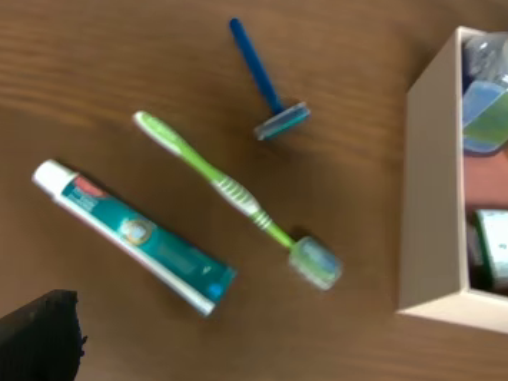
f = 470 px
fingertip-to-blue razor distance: 27 centimeters
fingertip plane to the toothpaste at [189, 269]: 16 centimeters
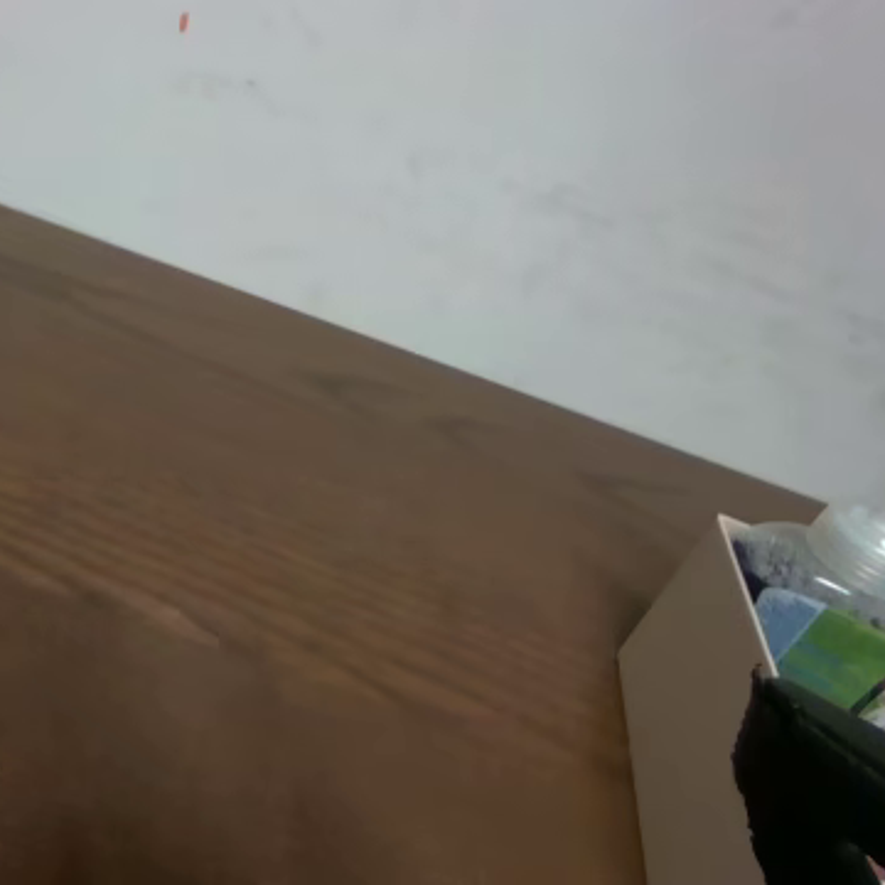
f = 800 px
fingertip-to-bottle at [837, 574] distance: 28 centimeters
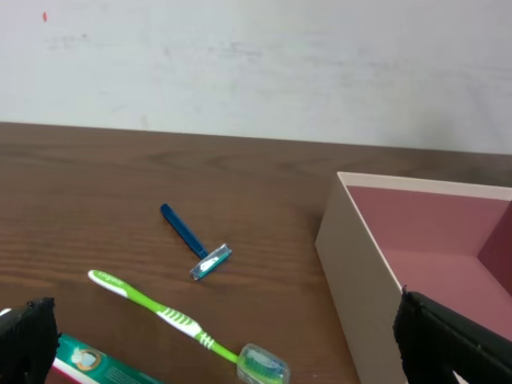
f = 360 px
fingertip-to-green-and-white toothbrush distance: 17 centimeters
